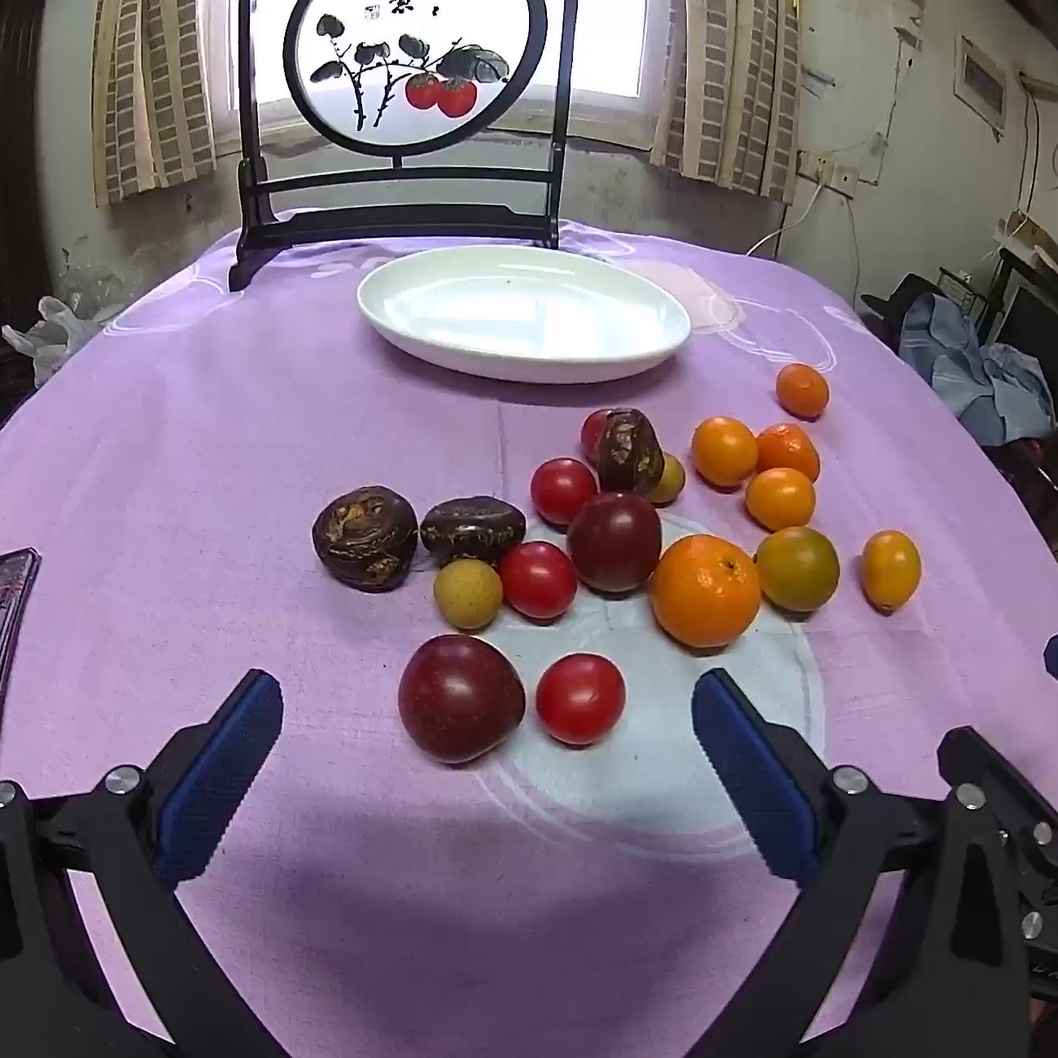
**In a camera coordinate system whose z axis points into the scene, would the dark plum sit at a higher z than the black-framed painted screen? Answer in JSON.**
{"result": "no"}

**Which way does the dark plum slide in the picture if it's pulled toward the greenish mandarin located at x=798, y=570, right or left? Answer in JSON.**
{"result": "right"}

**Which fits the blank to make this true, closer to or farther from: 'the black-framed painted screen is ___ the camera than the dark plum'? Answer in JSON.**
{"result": "farther from"}

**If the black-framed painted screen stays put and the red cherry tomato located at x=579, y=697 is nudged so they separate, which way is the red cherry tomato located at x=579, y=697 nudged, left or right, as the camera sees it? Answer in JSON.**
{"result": "right"}

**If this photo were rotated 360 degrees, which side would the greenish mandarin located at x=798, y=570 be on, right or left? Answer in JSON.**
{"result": "right"}

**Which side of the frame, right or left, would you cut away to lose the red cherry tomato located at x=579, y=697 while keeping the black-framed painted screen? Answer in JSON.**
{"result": "right"}

